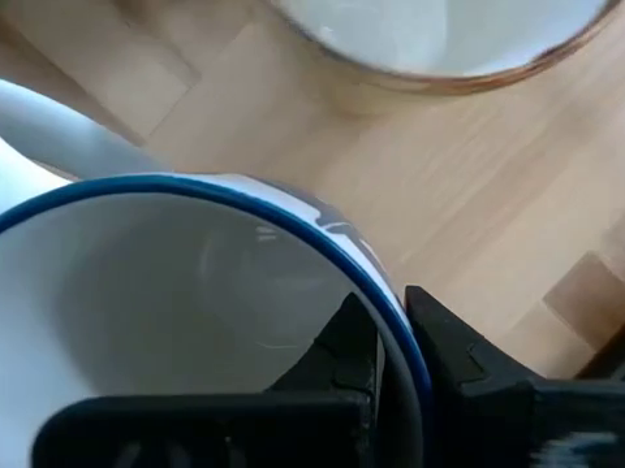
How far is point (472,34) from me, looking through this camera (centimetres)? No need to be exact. It's roughly 19 cm from the lens.
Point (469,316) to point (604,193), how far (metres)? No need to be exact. roughly 0.09 m
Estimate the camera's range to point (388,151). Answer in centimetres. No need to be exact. The camera is 20 cm from point (388,151).
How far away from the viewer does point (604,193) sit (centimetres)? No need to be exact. I'd estimate 20 cm.
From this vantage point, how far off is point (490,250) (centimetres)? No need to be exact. The depth is 21 cm.
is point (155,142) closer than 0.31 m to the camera yes
